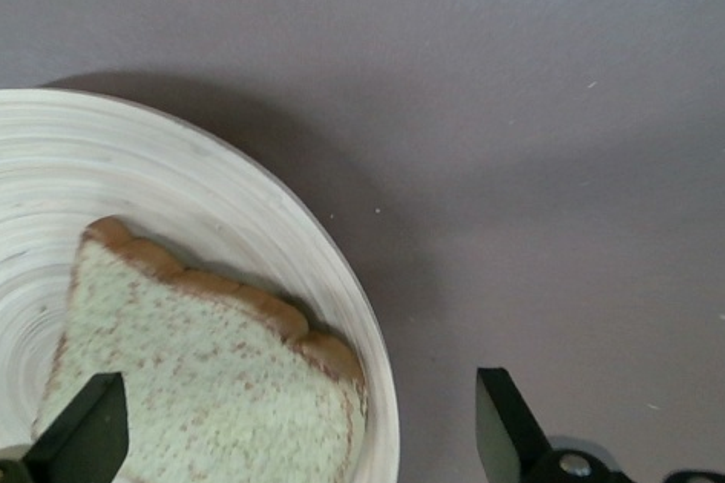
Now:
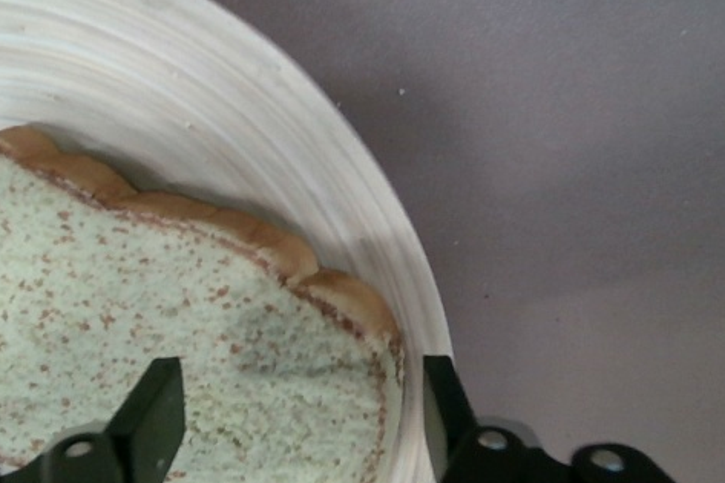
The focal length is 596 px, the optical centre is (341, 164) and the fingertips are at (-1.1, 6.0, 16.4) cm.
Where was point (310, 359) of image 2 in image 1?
[301, 396]
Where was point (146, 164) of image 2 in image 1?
[189, 246]
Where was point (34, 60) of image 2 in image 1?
[115, 179]
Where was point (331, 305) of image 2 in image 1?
[317, 359]
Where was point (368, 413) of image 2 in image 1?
[340, 435]
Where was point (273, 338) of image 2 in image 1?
[275, 380]
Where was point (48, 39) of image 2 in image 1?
[125, 166]
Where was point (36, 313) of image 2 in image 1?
[106, 353]
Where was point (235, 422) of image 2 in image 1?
[245, 439]
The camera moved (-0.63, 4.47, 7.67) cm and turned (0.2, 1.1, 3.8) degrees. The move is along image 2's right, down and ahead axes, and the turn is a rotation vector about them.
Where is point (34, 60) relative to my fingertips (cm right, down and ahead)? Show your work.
Same point in image 1: (115, 179)
Lens distortion: small
Without the rotation = (115, 179) rotated by (-0.2, -1.1, -3.8) degrees = (103, 197)
Disparity in y = 197 − 60 = 137 px
Pixels from centre = 197 − 164 = 33 px
Depth = (focal length × move down − pixels from centre × move ahead) / disparity = (596 × 4.47 − 33 × 7.67) / 137 = (2664.12 − 253.11) / 137 = 2411.01 / 137 = 17.6 cm
Right of the camera = (x − centre x) × depth / focal length = (34 − 341) × 17.6 / 596 = -9.1 cm
Down from the camera = (y − centre y) × depth / focal length = (60 − 164) × 17.6 / 596 = -3.1 cm
From the fingertips = (right, down, depth) − fingertips = (-9.1, -3.1, 17.6) − (-1.1, 6.0, 16.4) = (-8.0, -9.1, 1.2) cm
Between the fingers? no
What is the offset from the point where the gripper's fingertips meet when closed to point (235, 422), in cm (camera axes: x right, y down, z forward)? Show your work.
Same point in image 1: (245, 439)
Lens distortion: small
Without the rotation = (245, 439) rotated by (-0.2, -1.1, -3.8) degrees = (252, 449)
Disparity in y = 449 − 422 = 27 px
Pixels from centre = 449 − 164 = 285 px
Depth = (focal length × move down − pixels from centre × move ahead) / disparity = (596 × 4.47 − 285 × 7.67) / 27 = (2664.12 − 2185.95) / 27 = 478.17 / 27 = 17.7 cm
Right of the camera = (x − centre x) × depth / focal length = (235 − 341) × 17.7 / 596 = -3.1 cm
Down from the camera = (y − centre y) × depth / focal length = (422 − 164) × 17.7 / 596 = 7.7 cm
From the fingertips = (right, down, depth) − fingertips = (-3.1, 7.7, 17.7) − (-1.1, 6.0, 16.4) = (-2.0, 1.7, 1.3) cm
Between the fingers? maybe
